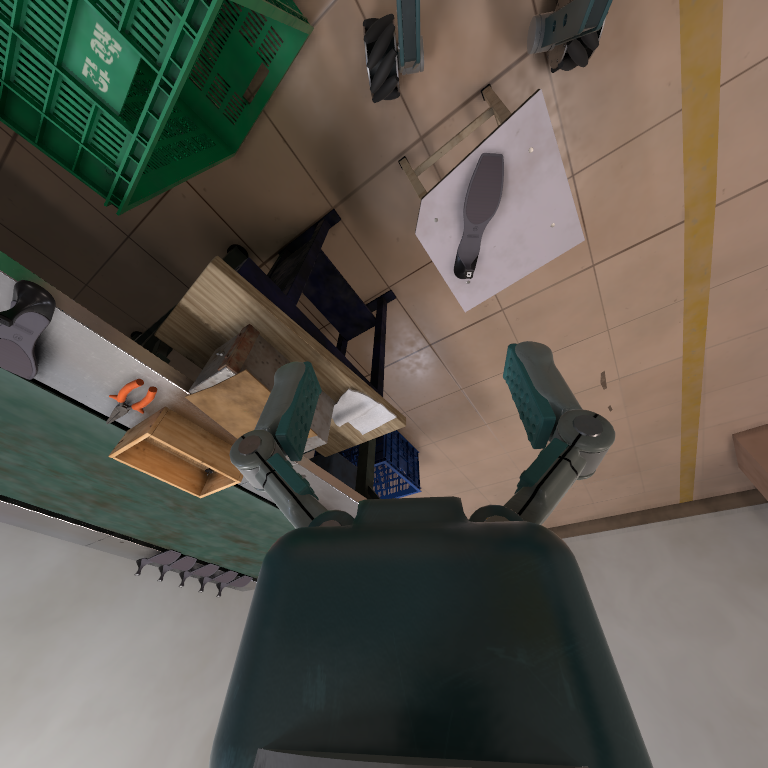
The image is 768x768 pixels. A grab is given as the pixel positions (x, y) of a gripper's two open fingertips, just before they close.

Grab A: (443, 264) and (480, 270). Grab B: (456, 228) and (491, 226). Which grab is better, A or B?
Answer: B

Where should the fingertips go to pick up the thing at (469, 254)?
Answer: [[456, 221], [490, 225]]

